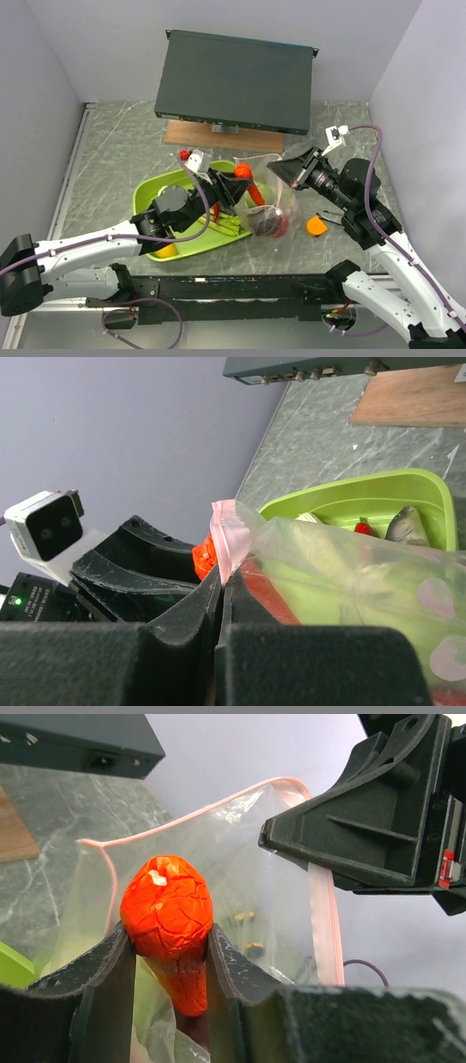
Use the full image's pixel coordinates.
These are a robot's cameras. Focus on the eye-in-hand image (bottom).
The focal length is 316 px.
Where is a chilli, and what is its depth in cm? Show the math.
Position in the image: (167, 906)
Edges: (127, 931), (206, 937)
Span in pixels = √((206 − 127)² + (937 − 931)²) = 79 px
Actual span ≈ 3.0 cm
Distance = focal length × actual span / span in pixels = 316 × 3.0 / 79 = 12.0 cm
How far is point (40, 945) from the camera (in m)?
0.408
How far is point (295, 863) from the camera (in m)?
0.172
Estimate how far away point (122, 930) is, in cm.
12.1
